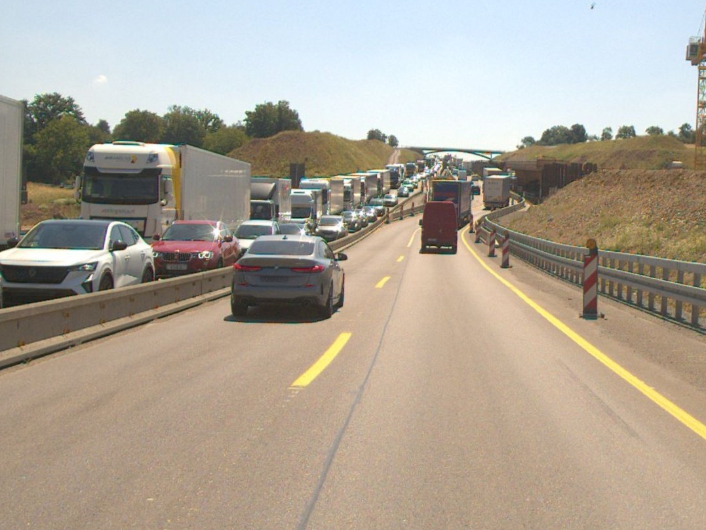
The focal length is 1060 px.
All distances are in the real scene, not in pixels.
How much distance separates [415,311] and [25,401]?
11.9m

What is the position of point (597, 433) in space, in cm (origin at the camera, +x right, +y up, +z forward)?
(194, -128, 832)

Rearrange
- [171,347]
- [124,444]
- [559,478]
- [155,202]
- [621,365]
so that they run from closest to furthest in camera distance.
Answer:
[559,478] → [124,444] → [621,365] → [171,347] → [155,202]

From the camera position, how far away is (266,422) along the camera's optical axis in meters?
8.85

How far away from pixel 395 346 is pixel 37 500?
8.89 metres

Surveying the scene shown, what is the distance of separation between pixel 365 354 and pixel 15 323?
419cm

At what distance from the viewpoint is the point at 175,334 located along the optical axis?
631 inches

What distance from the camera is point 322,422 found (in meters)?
8.76

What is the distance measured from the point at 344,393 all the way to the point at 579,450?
3.21 metres

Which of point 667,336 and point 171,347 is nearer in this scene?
point 171,347

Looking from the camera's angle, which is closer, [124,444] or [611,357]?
[124,444]

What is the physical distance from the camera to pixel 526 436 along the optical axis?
824 cm

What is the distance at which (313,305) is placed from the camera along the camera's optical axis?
58.3 ft

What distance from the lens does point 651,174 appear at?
231 feet

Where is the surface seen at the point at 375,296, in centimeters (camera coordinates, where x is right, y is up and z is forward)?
(54, -71, 2486)

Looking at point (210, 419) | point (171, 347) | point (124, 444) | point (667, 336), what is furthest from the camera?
point (667, 336)

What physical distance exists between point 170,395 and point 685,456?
4.96 m

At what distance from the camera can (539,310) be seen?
2173 cm

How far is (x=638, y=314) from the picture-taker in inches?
838

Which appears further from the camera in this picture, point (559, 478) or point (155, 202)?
point (155, 202)

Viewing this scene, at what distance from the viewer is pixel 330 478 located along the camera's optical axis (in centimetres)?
669

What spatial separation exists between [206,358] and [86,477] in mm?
6206

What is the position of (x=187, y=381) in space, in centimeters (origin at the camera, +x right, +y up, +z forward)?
(-169, -114, 1116)
